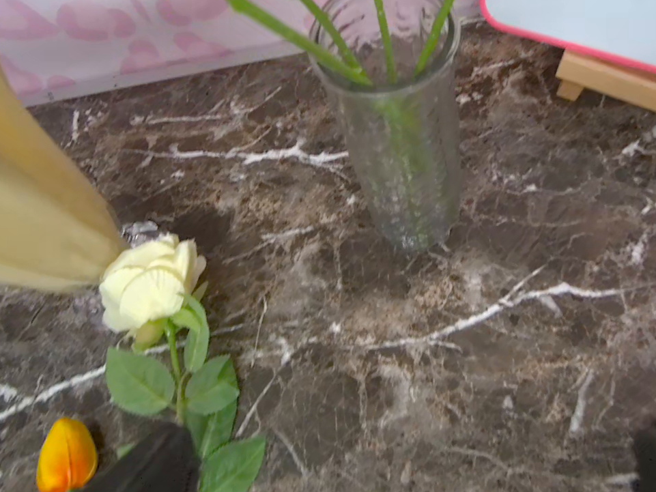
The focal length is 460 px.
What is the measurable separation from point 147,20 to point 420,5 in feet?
1.275

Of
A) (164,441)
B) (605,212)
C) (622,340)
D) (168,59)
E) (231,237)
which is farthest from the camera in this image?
(168,59)

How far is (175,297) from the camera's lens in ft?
1.244

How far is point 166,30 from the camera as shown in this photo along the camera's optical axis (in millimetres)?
531

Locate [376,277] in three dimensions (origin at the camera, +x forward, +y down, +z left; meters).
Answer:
(0.388, 0.023, -0.043)

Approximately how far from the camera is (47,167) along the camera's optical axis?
314mm

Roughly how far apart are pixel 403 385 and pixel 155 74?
0.424 m

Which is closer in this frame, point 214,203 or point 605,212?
point 605,212

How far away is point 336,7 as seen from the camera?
24.5cm

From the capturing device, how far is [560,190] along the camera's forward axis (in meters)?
0.369

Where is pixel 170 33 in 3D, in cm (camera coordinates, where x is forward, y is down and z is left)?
(53.6, -22.7, 17.5)

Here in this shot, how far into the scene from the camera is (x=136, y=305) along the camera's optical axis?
14.93 inches

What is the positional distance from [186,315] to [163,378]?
0.044 m

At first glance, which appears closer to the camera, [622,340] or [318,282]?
[622,340]

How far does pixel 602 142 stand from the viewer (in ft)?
1.220

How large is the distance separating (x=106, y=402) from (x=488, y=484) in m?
0.300

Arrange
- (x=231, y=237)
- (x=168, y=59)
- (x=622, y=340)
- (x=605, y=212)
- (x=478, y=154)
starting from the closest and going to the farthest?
(x=622, y=340), (x=605, y=212), (x=478, y=154), (x=231, y=237), (x=168, y=59)

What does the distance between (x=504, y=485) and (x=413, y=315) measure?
0.407 ft

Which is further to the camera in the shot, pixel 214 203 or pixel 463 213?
pixel 214 203

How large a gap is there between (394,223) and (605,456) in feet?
0.678

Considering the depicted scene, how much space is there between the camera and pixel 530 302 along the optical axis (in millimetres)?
345

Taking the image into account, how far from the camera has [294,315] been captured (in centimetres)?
39.6

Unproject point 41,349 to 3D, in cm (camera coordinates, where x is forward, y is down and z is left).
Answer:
(44.9, 7.7, 23.6)
